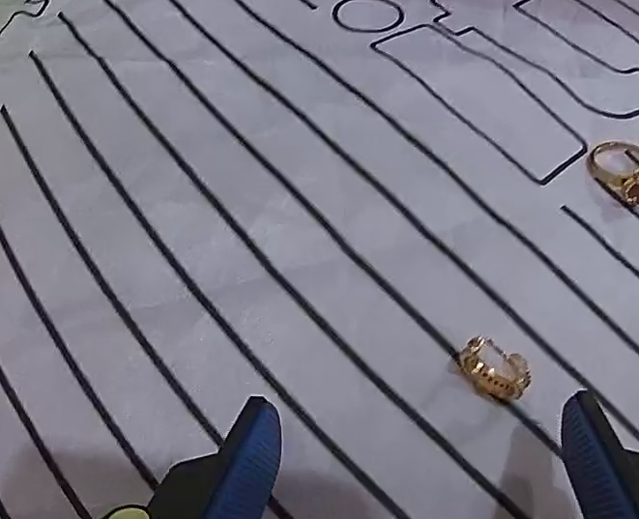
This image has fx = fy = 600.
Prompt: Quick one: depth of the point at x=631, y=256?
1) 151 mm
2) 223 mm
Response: 1

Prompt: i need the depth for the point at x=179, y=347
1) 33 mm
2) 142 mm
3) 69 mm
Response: 2

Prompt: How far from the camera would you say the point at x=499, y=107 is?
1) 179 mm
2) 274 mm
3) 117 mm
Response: 1

